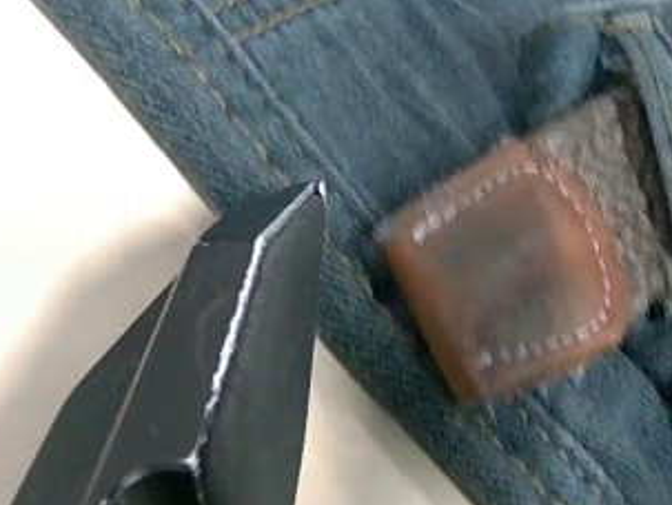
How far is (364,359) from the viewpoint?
11.5 centimetres

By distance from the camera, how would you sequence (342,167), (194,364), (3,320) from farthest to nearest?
(342,167) → (3,320) → (194,364)

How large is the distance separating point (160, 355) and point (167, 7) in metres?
0.065

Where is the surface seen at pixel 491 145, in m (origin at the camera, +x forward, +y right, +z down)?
(0.140, 0.024, -0.017)

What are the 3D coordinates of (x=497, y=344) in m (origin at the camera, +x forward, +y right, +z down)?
(0.113, 0.020, 0.012)

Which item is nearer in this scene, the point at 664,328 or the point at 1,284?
the point at 1,284

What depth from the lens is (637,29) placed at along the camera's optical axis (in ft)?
0.426

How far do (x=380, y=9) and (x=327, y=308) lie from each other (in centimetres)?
5.6

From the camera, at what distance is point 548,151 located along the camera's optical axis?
122 millimetres

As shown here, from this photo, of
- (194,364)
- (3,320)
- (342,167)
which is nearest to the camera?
(194,364)

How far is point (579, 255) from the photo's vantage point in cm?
11.7

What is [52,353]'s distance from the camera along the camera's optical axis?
0.314ft

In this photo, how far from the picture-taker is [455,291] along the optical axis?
0.374 ft

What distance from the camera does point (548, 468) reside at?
118 millimetres

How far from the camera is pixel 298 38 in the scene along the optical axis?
0.131m

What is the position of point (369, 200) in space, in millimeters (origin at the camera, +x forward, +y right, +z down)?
(124, 4, -7)

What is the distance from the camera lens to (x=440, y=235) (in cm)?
11.6

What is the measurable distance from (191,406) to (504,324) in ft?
0.187

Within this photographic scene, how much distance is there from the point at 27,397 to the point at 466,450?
53 mm

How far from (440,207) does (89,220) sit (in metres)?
0.043

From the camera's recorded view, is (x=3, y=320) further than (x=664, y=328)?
No

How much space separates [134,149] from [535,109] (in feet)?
0.206

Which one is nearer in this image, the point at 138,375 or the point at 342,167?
the point at 138,375
